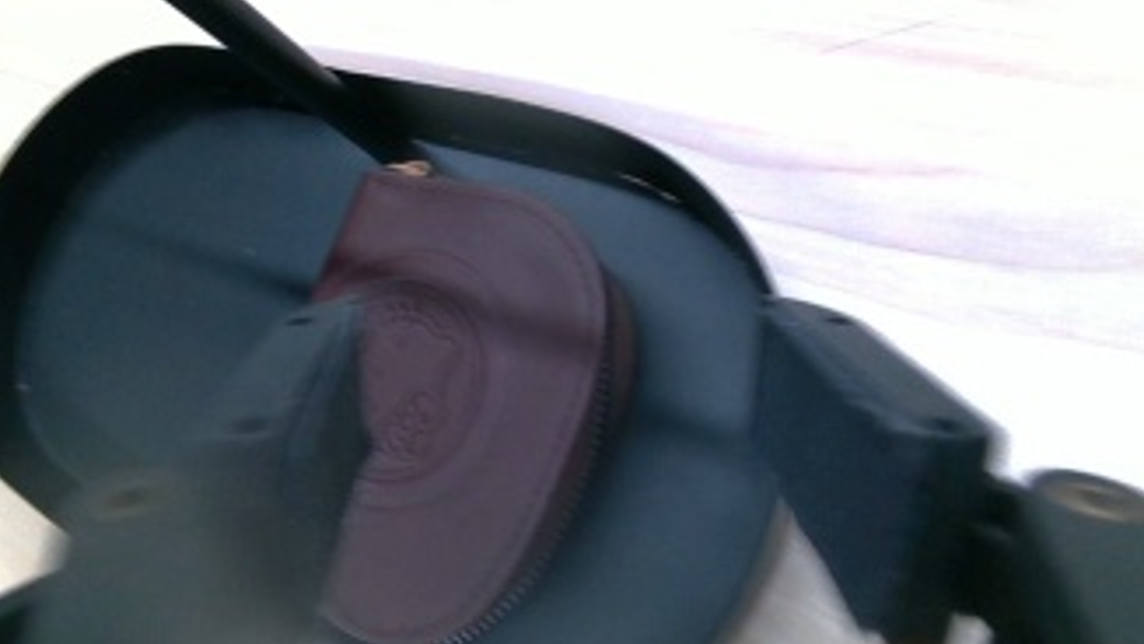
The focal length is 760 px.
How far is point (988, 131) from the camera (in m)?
0.172
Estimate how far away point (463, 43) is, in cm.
24.7
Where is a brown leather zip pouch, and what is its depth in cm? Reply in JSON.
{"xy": [495, 351], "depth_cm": 17.1}
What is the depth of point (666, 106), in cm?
20.8
